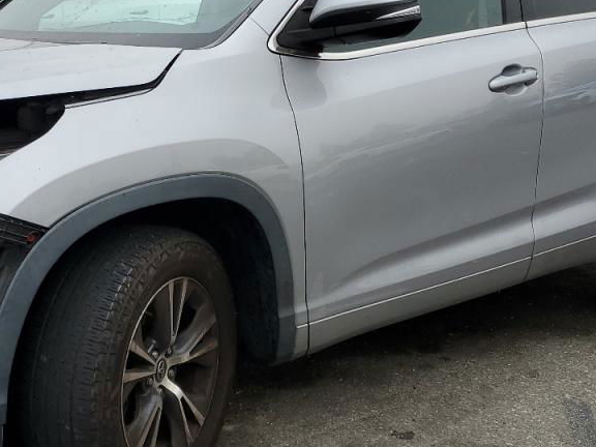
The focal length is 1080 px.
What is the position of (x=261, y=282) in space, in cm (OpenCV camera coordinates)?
(-11, 18, 324)

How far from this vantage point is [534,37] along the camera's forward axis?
159 inches

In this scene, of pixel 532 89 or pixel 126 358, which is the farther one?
pixel 532 89

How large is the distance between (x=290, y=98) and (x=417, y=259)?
2.57 feet

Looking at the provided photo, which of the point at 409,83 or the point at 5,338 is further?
the point at 409,83

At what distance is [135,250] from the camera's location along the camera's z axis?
2.85 meters

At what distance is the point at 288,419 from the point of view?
3802 mm

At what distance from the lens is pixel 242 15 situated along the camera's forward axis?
128 inches

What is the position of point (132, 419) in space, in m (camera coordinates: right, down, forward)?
(-0.45, 0.54, 2.95)

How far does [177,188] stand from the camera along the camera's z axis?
2.89 meters

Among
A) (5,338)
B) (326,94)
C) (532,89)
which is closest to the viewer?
(5,338)

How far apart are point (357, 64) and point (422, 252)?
68cm

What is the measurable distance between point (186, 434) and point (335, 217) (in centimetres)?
79

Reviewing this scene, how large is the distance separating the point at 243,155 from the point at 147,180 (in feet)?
1.12

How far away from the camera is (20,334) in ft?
8.87

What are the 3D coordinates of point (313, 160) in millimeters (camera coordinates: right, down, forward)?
(43, -186, 3222)

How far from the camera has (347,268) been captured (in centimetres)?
341

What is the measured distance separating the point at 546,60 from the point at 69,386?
7.29 ft

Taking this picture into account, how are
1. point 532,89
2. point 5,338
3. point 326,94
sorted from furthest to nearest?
point 532,89 > point 326,94 > point 5,338

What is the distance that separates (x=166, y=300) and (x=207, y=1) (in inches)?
40.2

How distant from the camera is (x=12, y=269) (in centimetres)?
263

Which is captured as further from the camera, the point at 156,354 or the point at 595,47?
the point at 595,47

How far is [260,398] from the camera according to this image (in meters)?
3.98
